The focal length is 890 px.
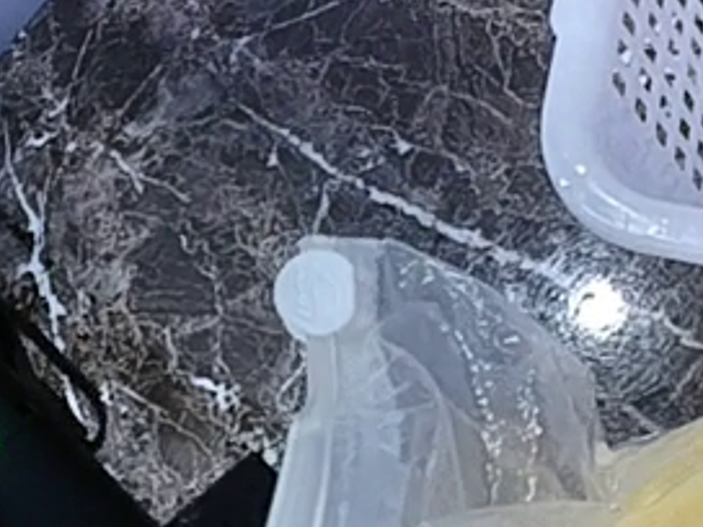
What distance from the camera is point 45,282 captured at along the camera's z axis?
19.00 inches

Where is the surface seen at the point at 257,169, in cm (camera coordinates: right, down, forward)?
(-4.6, -4.6, 43.1)

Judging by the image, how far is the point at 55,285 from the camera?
476 millimetres

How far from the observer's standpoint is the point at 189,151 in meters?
0.46

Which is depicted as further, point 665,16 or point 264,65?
point 264,65

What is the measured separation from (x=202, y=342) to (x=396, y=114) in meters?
0.14

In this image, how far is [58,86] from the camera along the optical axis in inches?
22.12

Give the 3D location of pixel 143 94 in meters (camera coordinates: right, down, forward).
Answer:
(-0.120, -0.100, 0.505)

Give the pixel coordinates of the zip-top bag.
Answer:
[407, 435]

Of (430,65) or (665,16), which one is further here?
(430,65)

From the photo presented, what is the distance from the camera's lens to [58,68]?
0.57 meters

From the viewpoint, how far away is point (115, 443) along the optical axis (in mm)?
405

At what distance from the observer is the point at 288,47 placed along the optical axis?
0.46 metres

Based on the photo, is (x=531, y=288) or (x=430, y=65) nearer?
(x=531, y=288)

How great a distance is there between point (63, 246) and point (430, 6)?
0.24 metres

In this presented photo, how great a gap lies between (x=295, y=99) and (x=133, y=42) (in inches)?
6.11

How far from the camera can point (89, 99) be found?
1.751 feet

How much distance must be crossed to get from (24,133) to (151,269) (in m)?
0.19
